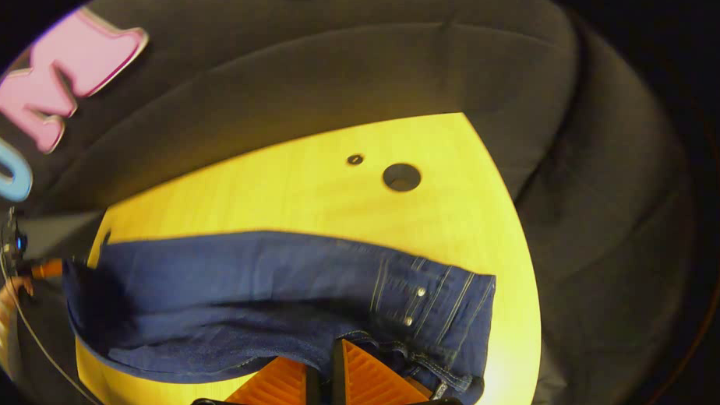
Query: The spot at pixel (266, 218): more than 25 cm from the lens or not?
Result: yes
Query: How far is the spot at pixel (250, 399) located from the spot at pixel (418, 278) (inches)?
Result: around 7 in
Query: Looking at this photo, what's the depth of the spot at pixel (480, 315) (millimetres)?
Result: around 166 mm
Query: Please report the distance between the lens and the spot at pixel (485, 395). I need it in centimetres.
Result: around 15 cm
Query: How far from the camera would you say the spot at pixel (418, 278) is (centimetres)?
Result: around 20 cm
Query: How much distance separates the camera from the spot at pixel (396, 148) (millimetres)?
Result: around 347 mm
